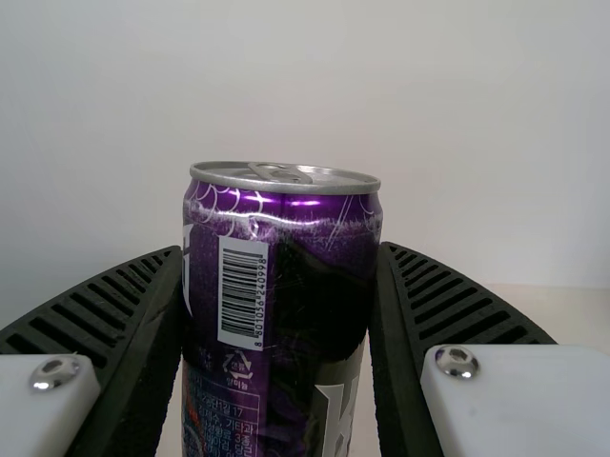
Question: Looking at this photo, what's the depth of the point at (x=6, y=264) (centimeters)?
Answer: The depth is 33.3 cm.

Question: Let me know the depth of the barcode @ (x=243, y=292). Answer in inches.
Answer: Estimated at 3.5 in.

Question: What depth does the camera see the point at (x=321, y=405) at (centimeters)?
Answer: The point at (x=321, y=405) sits about 10.0 cm away.

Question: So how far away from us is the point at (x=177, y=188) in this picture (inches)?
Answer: Depth: 11.2 in.

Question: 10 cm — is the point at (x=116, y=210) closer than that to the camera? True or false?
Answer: False

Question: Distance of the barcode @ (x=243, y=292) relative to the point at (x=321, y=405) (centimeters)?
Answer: Around 3.9 cm, point to point.

